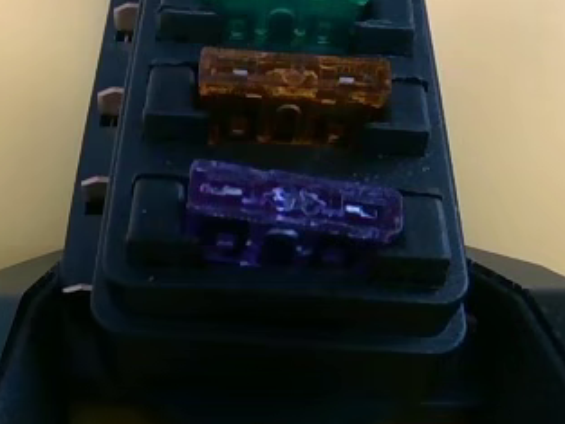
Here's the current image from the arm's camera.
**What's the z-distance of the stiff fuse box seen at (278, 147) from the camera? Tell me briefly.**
It's roughly 8.3 cm from the lens.

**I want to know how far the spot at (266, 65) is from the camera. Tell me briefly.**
I'd say 8.2 cm.

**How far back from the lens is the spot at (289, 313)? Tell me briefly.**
7.2 cm.

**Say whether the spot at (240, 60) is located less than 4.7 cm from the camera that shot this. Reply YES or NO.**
NO

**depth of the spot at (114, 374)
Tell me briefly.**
Looks like 7.6 cm.

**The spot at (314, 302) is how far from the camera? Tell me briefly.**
Looks like 7.1 cm.

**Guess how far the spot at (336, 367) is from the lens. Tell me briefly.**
7.5 cm from the camera.

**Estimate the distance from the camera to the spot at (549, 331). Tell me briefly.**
Roughly 7.1 cm.

